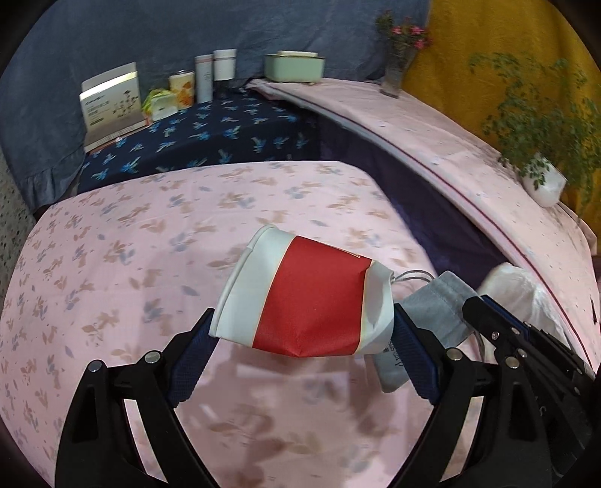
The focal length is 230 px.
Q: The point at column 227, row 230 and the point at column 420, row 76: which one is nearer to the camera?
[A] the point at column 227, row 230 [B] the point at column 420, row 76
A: [A]
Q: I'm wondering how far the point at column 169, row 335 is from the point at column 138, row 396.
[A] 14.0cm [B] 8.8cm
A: [A]
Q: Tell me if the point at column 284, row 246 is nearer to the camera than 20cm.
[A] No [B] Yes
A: [B]
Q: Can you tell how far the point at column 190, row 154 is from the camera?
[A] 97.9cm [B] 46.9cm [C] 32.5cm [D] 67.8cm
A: [B]
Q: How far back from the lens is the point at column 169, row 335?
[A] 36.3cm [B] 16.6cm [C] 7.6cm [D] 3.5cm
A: [B]
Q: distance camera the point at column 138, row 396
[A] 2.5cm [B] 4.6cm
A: [B]
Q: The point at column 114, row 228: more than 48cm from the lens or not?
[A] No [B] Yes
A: [A]
